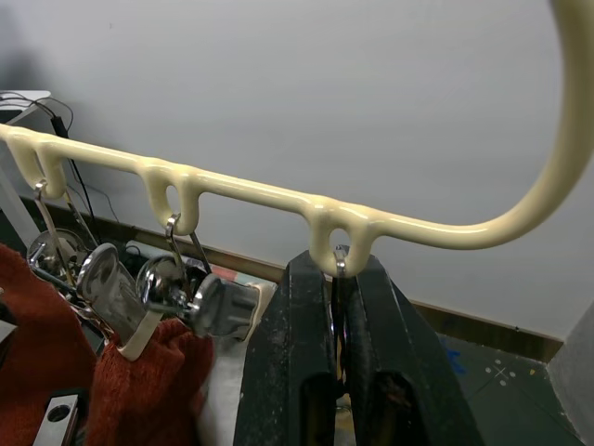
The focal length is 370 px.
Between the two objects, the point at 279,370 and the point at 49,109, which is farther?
the point at 49,109

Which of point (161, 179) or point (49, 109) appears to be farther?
point (49, 109)

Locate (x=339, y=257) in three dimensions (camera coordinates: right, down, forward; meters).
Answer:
(0.009, 0.008, 0.079)

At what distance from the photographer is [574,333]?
0.83 m

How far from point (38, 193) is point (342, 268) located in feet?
0.28

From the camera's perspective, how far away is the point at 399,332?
0.216 ft

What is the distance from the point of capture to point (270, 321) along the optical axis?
6.9cm

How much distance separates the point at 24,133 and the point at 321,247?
0.08m

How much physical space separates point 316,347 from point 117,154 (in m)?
0.06

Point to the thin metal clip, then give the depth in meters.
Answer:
(338,264), 0.079 meters

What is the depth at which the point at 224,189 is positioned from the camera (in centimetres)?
7.9

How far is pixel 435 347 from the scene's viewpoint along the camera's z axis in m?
0.06

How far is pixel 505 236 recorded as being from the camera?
6.6cm

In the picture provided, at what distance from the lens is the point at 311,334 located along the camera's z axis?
6.5cm

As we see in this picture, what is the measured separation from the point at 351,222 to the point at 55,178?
0.259 ft

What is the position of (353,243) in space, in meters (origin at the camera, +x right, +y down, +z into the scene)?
(0.011, 0.005, 0.075)

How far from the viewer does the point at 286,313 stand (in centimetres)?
7.0
